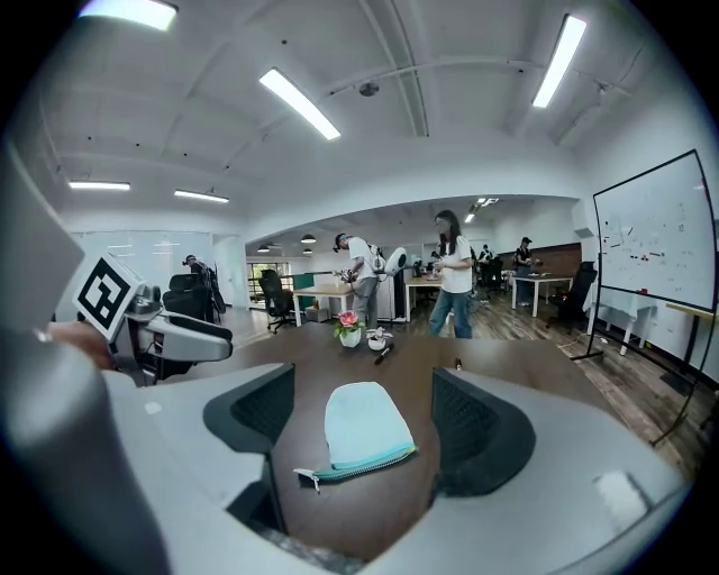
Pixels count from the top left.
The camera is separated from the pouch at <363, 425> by 265 mm.
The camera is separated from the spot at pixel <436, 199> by 2437 mm.
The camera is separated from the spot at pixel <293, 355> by 586 mm.
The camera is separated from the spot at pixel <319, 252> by 5363 mm.
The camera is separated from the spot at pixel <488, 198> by 2183 mm.
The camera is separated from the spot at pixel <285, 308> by 2761 mm.
